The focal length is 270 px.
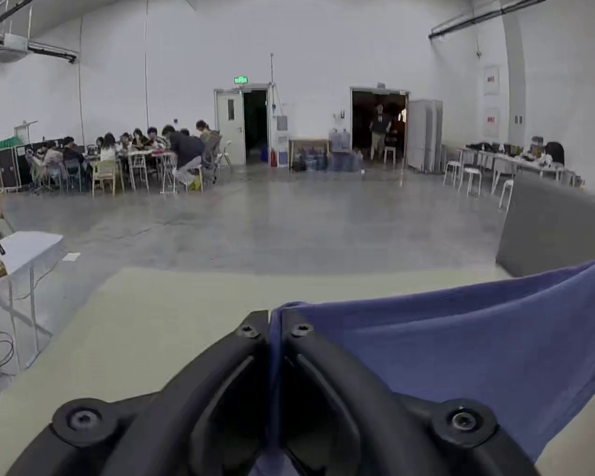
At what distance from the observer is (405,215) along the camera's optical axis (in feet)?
11.39

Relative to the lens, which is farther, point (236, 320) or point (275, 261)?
point (275, 261)

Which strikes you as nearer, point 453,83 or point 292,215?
point 292,215

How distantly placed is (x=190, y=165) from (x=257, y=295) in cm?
380.1

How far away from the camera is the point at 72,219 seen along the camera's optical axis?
9.945ft

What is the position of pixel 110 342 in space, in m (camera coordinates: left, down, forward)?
(0.622, 0.388, 0.726)

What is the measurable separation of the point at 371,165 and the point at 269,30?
14.312 ft

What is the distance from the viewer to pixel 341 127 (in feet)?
20.52

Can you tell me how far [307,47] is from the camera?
5.35 m

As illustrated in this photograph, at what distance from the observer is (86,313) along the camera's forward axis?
822 mm

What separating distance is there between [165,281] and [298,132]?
5911 mm

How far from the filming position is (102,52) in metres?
4.74

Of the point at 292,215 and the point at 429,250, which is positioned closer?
the point at 429,250

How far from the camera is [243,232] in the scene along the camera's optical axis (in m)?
2.98

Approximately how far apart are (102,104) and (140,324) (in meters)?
7.72

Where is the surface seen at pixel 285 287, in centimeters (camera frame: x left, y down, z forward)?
(4.9, 21.0, 111.3)

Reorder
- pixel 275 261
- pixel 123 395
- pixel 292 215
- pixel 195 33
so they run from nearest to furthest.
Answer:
1. pixel 123 395
2. pixel 275 261
3. pixel 292 215
4. pixel 195 33

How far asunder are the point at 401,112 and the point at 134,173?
689.0cm

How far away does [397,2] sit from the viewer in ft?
15.75

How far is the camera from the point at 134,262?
2234 mm

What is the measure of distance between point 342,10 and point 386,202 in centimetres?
512.6

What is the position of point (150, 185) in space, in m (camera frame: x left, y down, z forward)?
(2.943, -0.983, 4.722)

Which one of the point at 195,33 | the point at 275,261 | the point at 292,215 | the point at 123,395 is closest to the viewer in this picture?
the point at 123,395
